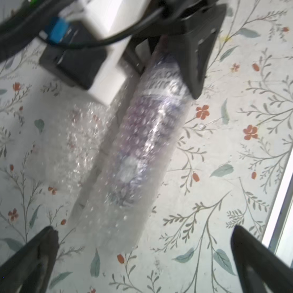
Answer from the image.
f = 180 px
Input: How far across, left or right, is the purple wine bottle at <147, 129> from the jaws? Tell me briefly.
Output: Roughly 0.5 centimeters to the right.
Input: Distance from the jaw tips to the purple wine bottle at <147, 129> along the approach axis? Tell me briefly.
Output: About 9.0 centimeters along the axis.
Input: Vertically, in the tool's frame, how far is it from the tool tip's line to the purple wine bottle at <147, 129>? Tell me briefly.
Output: 1.5 centimeters up in the wrist view.
